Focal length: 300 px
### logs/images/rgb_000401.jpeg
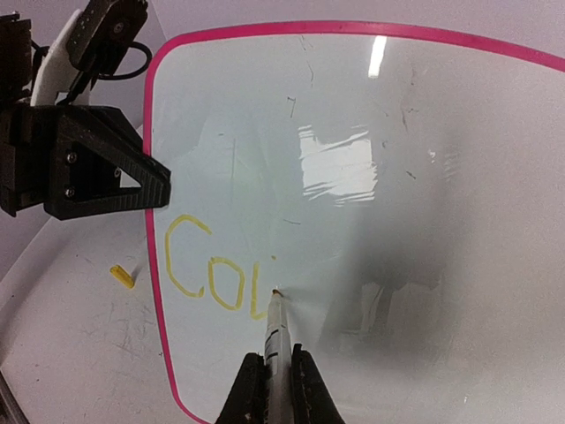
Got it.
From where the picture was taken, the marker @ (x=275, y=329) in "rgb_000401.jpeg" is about 10.7 cm away.
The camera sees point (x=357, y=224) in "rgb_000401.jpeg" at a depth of 12.3 cm.
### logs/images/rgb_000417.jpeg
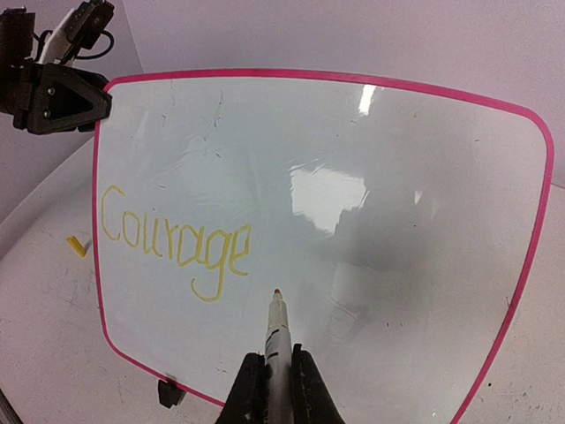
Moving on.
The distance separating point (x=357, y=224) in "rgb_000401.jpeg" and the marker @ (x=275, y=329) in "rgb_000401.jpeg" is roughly 5.3 cm.
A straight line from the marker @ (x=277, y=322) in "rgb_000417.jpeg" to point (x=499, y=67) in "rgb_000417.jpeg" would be 54.8 cm long.
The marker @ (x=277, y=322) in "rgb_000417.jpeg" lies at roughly 11.4 cm from the camera.
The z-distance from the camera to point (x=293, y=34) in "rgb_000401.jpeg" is 10.9 cm.
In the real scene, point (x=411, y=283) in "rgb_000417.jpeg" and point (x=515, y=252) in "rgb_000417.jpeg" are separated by 7.3 cm, point to point.
